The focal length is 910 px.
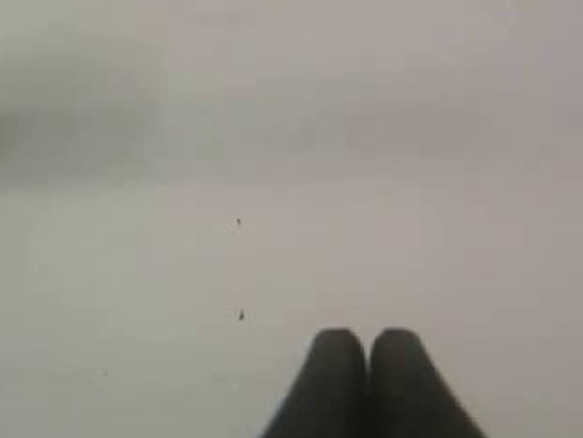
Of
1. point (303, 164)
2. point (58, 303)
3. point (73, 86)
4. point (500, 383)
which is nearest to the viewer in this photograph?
point (500, 383)

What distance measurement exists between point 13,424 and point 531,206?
0.230 m

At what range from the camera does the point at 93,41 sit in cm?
56.0

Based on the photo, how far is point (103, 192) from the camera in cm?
43.6

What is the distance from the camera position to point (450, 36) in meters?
0.539

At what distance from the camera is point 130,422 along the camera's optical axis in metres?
0.326

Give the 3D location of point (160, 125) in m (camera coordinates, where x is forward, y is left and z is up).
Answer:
(0.480, 0.068, 0.049)

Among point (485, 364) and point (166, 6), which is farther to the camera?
point (166, 6)

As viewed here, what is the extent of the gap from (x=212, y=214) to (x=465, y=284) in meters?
0.120

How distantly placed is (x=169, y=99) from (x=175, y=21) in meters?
0.097

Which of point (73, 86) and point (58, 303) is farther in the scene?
point (73, 86)

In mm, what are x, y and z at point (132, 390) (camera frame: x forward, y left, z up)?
(337, 57, -62)

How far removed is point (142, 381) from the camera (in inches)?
13.40

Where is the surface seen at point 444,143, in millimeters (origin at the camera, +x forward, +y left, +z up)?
(449, -76, 37)

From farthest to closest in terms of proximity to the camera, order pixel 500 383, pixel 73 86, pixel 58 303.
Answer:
1. pixel 73 86
2. pixel 58 303
3. pixel 500 383

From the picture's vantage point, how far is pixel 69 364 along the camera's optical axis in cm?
35.0

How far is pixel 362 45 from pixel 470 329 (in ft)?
0.786

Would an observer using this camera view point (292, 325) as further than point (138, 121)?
No

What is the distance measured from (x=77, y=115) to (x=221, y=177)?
0.102 metres

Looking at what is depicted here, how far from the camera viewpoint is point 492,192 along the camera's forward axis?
0.415 meters

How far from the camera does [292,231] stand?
15.84 inches

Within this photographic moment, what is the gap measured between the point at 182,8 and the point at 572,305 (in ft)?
1.123

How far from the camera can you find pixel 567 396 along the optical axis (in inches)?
12.57
